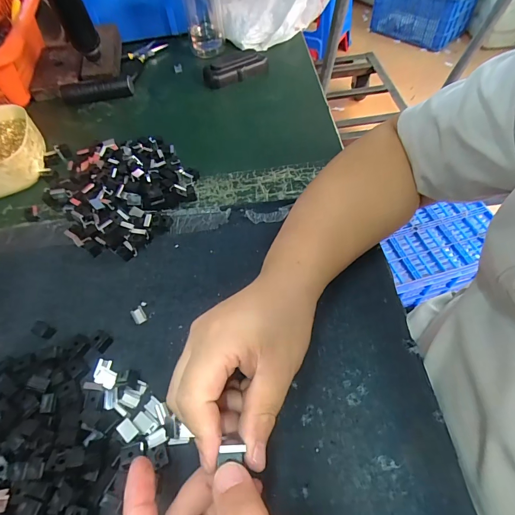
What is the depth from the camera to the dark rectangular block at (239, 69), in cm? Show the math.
Edges: (203, 78), (267, 57)
True span parallel to the image plane ~ 10.9 cm
Apparent span = sqrt((267 - 203)**2 + (78 - 57)**2) = 67 px
Focal length ~ 340 px
Depth = focal length * true span / apparent span = 340 * 10.9 / 67 = 55.3 cm
